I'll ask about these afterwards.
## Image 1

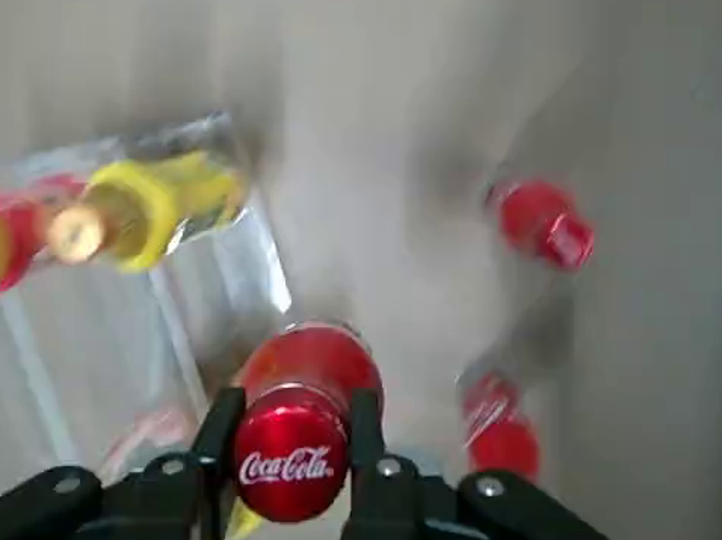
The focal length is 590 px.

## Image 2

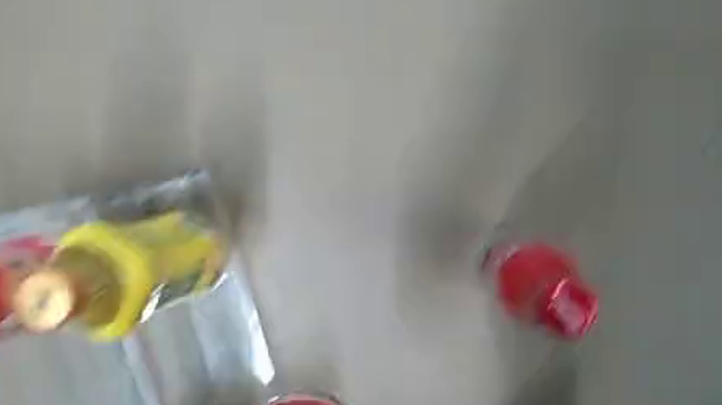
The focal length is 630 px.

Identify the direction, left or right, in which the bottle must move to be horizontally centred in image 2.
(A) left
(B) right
B

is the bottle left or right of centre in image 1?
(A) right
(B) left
B

